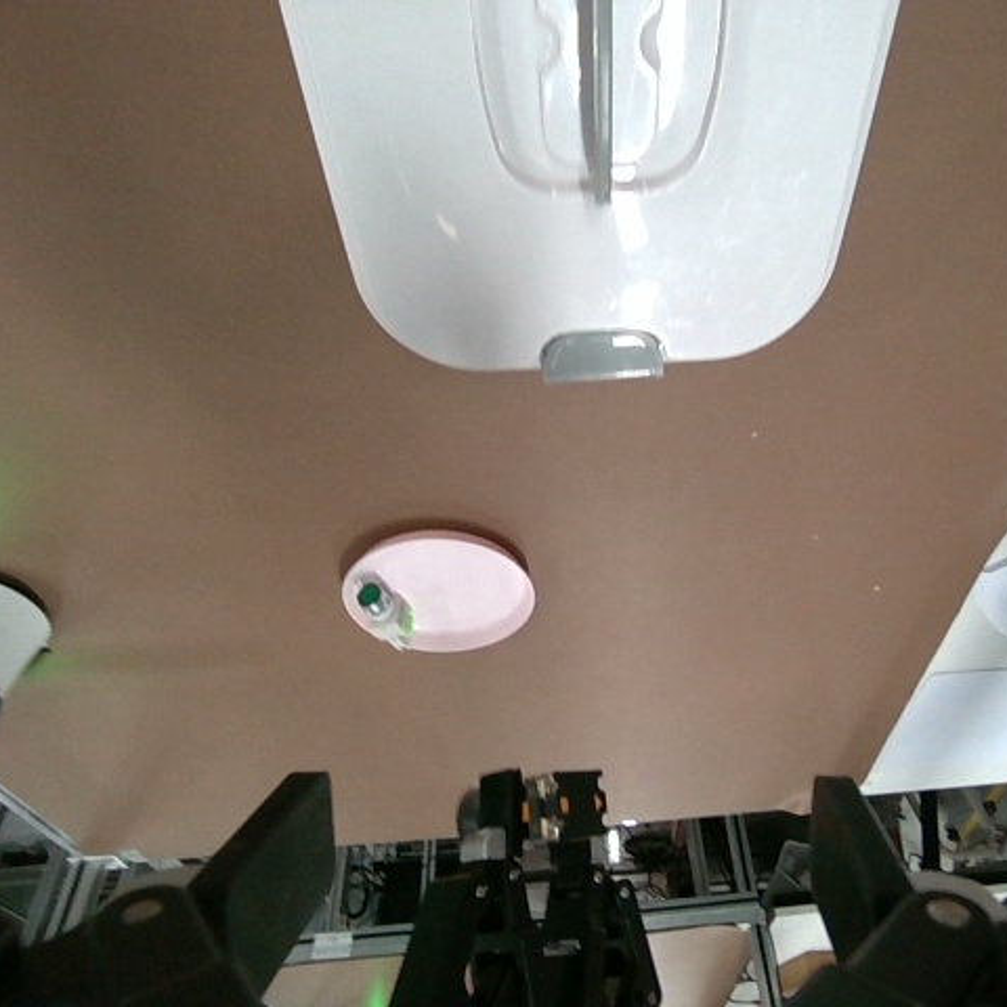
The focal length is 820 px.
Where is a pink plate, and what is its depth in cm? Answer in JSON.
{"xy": [458, 594], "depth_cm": 80.6}
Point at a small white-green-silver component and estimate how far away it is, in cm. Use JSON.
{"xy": [382, 603], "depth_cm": 78.4}
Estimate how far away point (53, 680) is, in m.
0.858
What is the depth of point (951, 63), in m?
0.483
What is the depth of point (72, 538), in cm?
70.1
